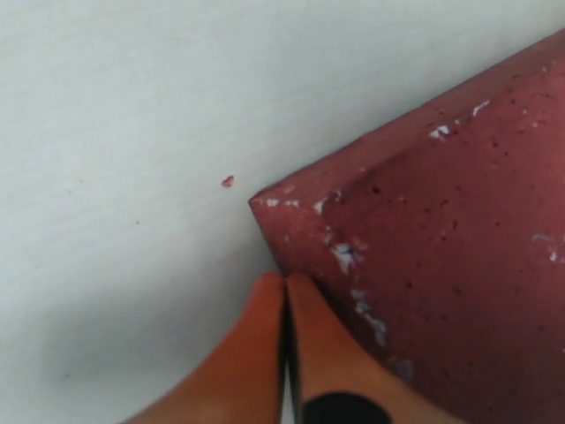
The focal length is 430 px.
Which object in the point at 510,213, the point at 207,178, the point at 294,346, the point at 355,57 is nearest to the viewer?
the point at 294,346

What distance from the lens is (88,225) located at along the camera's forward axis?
125 millimetres

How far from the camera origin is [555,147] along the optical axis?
0.415 ft

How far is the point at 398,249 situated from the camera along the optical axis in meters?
0.102

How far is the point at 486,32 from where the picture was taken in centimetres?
18.3

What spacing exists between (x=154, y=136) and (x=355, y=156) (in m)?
0.061

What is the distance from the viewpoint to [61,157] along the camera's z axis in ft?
0.407

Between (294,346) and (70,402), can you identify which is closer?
(294,346)

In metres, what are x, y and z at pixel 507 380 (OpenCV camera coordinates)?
(0.058, 0.048, 0.113)

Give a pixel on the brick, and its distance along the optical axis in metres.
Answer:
(424, 247), 0.105 metres

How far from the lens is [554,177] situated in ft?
0.412

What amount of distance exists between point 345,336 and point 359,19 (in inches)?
4.75

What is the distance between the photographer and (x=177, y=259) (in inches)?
5.21

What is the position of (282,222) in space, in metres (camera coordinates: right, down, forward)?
(0.000, 0.008, 0.117)

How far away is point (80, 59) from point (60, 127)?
2.1 centimetres

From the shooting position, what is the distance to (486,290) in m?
0.112

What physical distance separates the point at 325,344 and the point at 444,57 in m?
0.137

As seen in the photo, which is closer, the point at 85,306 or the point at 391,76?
the point at 85,306
